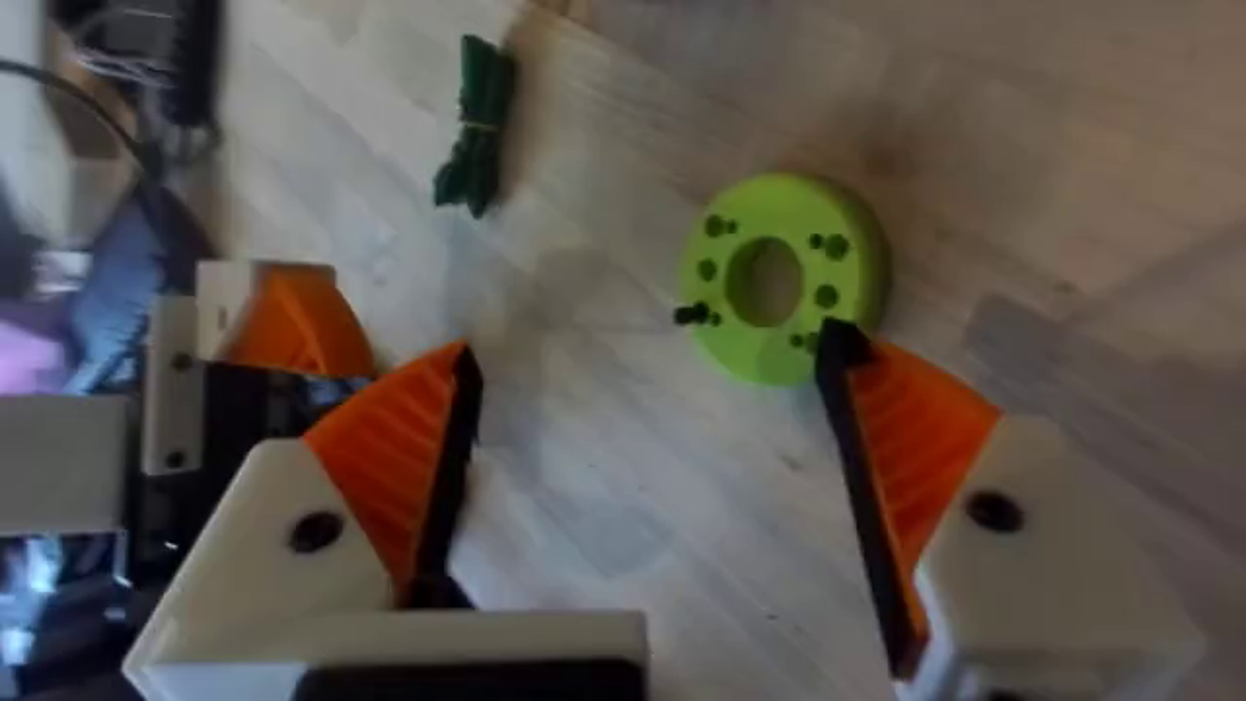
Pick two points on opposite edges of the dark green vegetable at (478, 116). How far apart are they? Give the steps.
Physical size ≈ 9.5 cm
Opposite edges: (463, 204), (492, 43)
Size in pixels = sqrt((492 - 463)^2 + (204 - 43)^2) = 164 px
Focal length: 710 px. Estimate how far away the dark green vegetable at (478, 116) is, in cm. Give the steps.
Depth = focal length * physical size / size in pixels = 710 * 9.5 / 164 = 41.1 cm
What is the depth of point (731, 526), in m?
0.345
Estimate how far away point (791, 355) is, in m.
0.299
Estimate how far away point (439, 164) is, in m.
0.490
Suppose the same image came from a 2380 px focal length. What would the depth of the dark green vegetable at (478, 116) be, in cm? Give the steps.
Depth = focal length * physical size / size in pixels = 2380 * 9.5 / 164 = 137.9 cm
